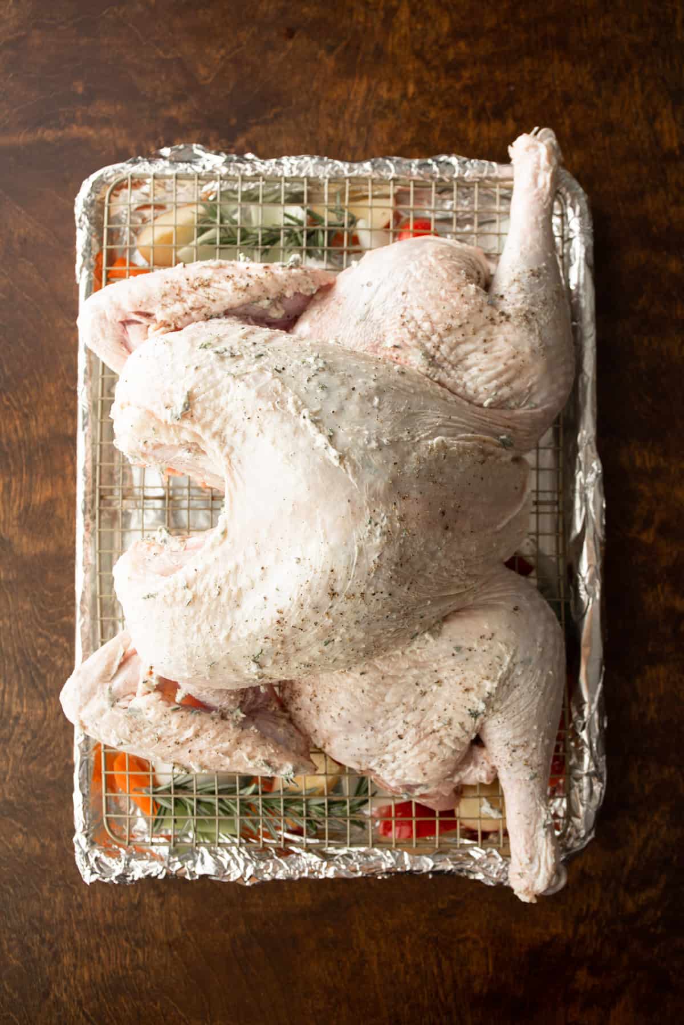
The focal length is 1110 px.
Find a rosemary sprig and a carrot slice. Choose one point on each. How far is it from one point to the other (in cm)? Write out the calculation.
Rosemary sprig: at (248, 809), depth: about 74.0 cm
Carrot slice: at (134, 781), depth: about 74.4 cm
Gap across the image: about 7.8 cm
Depth gap = 74.4 - 74.0 = 0.4 cm
Total distance = sqrt(gap across the image^2 + depth gap^2) = sqrt(7.8^2 + 0.4^2) = 7.8 cm
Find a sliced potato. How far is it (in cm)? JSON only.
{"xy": [313, 779], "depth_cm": 74.0}
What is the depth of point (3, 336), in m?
0.780
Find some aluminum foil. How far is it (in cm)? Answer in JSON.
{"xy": [576, 519], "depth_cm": 72.9}
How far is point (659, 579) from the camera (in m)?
0.764
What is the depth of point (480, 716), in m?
0.639
